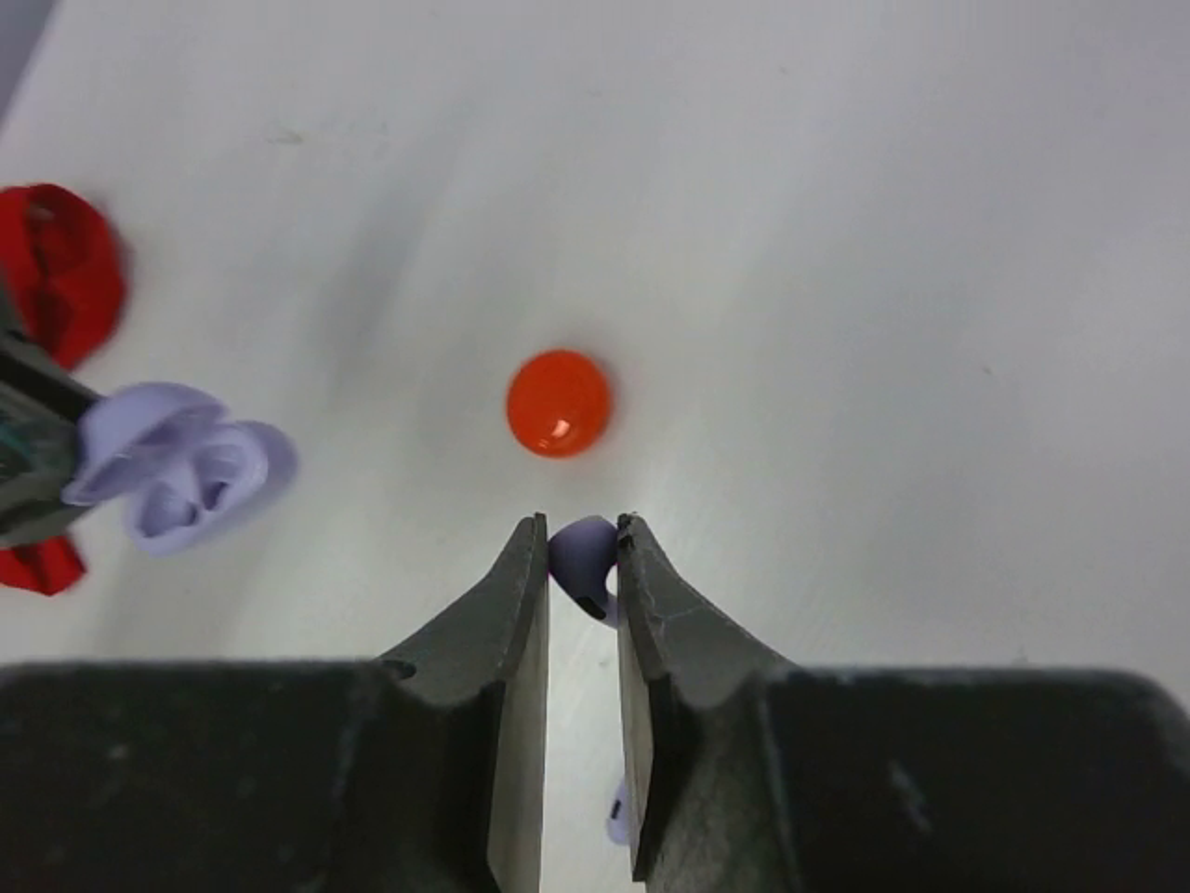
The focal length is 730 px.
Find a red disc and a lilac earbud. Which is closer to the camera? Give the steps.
Red disc: pixel (560, 395), depth ~ 32.1 cm
Lilac earbud: pixel (584, 544), depth ~ 14.2 cm
Comparison: 14.2 < 32.1
Closer to the camera: lilac earbud
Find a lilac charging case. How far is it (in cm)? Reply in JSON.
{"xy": [196, 473], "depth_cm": 18.8}
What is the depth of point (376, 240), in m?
0.390
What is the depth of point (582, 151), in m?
0.352
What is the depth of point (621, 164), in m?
0.344
